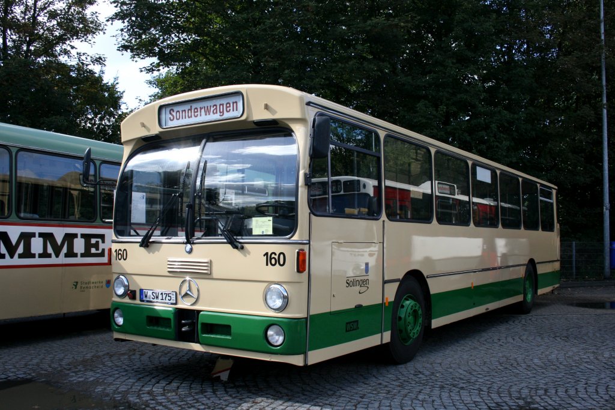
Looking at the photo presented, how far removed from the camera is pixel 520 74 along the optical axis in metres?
22.0

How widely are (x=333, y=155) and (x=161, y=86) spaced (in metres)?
25.4

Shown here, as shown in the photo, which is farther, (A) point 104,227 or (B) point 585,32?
(B) point 585,32

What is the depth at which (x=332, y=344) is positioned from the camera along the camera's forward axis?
5758 millimetres

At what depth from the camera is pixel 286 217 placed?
216 inches

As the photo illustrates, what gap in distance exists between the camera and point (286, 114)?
5.61 m

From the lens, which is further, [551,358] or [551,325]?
[551,325]

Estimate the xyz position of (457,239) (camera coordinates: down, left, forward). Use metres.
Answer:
(0.53, -2.32, 9.02)

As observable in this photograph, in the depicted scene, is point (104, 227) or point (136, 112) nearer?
point (136, 112)

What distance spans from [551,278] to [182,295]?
444 inches

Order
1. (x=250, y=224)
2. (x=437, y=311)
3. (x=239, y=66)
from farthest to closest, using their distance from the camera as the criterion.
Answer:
(x=239, y=66) → (x=437, y=311) → (x=250, y=224)

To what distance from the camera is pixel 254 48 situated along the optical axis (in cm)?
1927

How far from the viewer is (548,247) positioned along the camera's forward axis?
1423 cm

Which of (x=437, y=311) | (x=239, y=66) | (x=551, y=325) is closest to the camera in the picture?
(x=437, y=311)

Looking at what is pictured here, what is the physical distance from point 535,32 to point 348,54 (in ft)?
25.3

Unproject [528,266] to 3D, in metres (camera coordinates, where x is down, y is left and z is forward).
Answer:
(1.34, -4.84, 12.78)

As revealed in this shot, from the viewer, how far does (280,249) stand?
537cm

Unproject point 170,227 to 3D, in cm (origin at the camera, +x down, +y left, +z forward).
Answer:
(24, 145, 615)

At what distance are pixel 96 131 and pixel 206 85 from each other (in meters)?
5.76

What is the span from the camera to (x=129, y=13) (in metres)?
20.8

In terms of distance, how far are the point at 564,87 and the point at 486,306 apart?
16699mm

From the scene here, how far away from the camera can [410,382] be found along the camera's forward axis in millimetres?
6391

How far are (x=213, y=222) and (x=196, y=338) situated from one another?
3.79 feet
